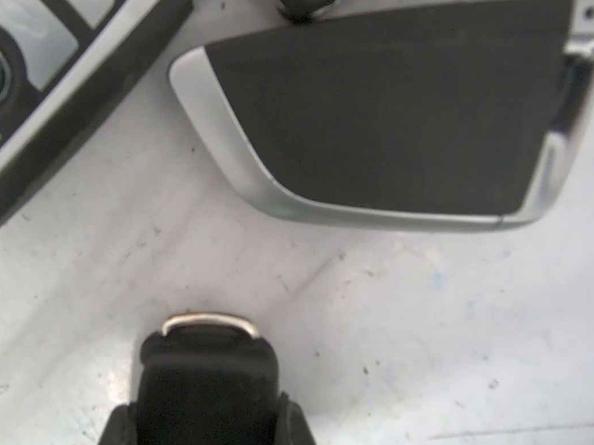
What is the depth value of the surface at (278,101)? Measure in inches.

3

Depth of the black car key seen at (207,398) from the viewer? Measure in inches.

3

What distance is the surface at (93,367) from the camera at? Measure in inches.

4

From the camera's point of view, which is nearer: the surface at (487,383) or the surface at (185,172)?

surface at (185,172)

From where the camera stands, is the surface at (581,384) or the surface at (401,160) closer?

surface at (401,160)

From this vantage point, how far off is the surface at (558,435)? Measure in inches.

5

